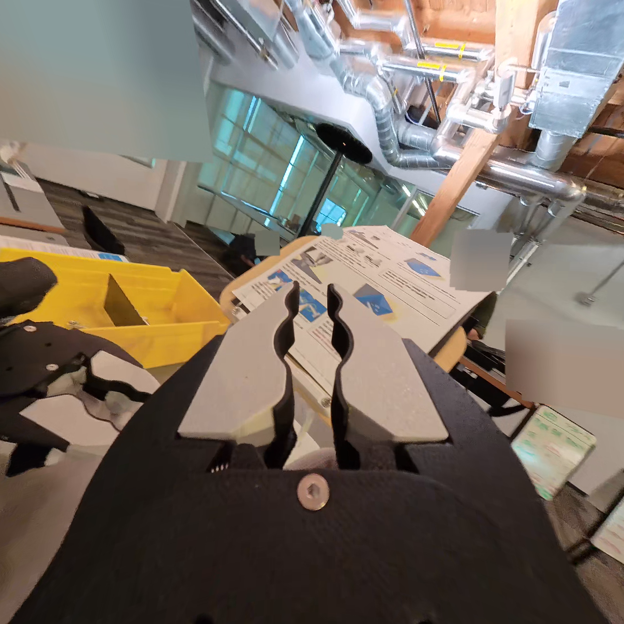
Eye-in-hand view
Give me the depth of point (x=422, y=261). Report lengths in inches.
19.8 in

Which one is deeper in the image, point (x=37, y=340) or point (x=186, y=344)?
Point (x=186, y=344)

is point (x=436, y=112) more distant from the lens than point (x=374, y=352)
Yes

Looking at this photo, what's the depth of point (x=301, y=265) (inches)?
18.2 in

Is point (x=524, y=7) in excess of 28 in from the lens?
Yes

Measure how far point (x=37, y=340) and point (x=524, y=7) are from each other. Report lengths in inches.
97.6 in

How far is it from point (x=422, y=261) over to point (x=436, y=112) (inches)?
135.5 in

